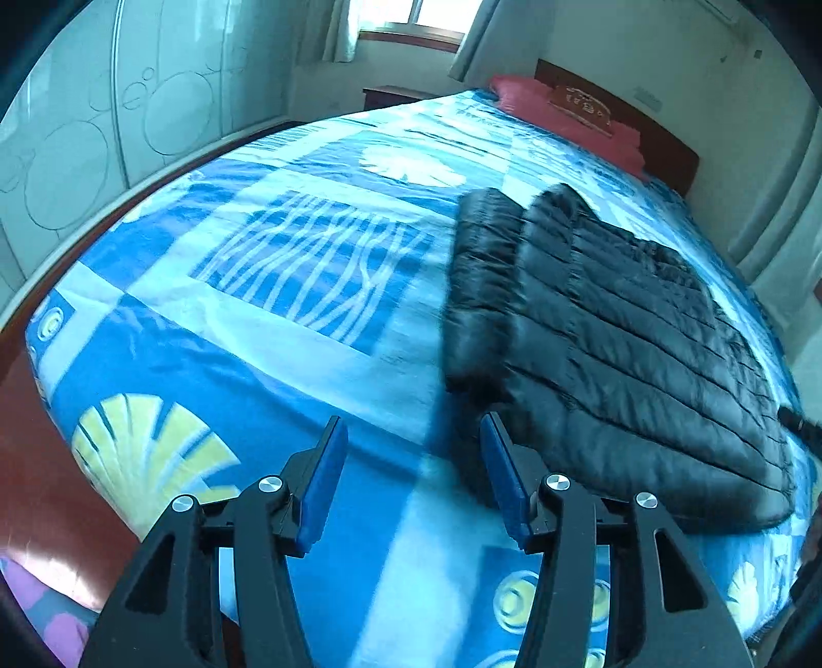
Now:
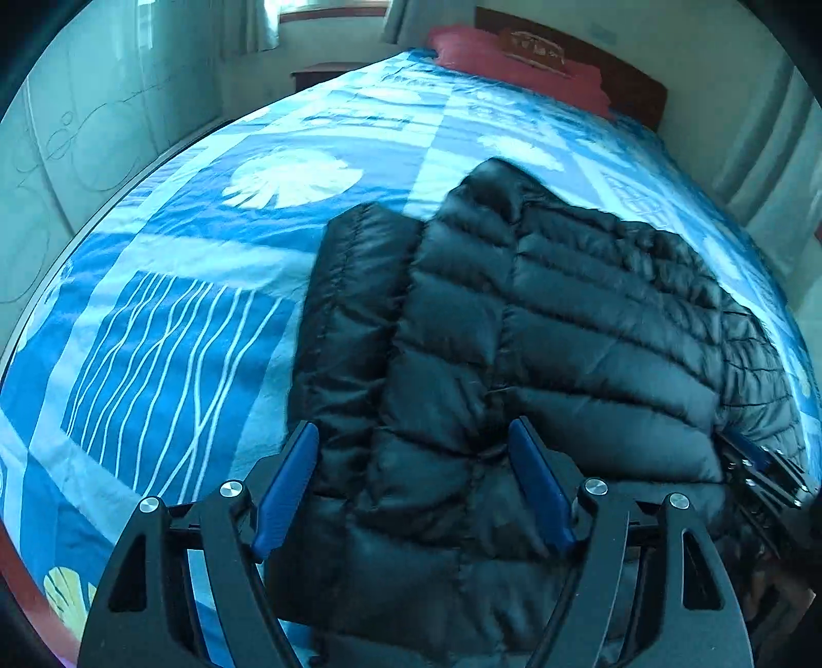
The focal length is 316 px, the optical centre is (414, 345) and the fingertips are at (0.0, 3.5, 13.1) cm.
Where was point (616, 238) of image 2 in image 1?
[631, 244]
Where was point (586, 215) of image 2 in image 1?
[613, 229]
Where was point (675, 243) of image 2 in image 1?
[672, 254]
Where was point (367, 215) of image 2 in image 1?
[491, 193]
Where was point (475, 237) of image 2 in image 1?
[552, 218]
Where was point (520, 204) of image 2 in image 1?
[576, 212]
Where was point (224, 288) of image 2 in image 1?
[380, 216]
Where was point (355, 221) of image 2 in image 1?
[485, 194]
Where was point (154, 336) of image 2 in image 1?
[317, 229]
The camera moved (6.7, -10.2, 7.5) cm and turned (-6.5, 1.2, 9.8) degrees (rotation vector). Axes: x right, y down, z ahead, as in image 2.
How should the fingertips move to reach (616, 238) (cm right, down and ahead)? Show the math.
Match in image 1: (631, 244)
Lens distortion: too large to triangulate
Estimated depth ≈ 17.8 cm
Right of the camera ≈ 14.1 cm
Down from the camera ≈ -7.5 cm
From the fingertips = (right, down, depth) - fingertips = (14.1, -7.5, 17.8) - (0.0, 3.5, 13.1) = (14.1, -11.0, 4.7) cm
Between the fingers? no
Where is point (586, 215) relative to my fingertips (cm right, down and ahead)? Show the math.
Match in image 1: (613, 229)
Lens distortion: too large to triangulate
Estimated depth ≈ 18.4 cm
Right of the camera ≈ 12.1 cm
Down from the camera ≈ -9.1 cm
From the fingertips = (right, down, depth) - fingertips = (12.1, -9.1, 18.4) - (0.0, 3.5, 13.1) = (12.1, -12.6, 5.3) cm
Between the fingers? no
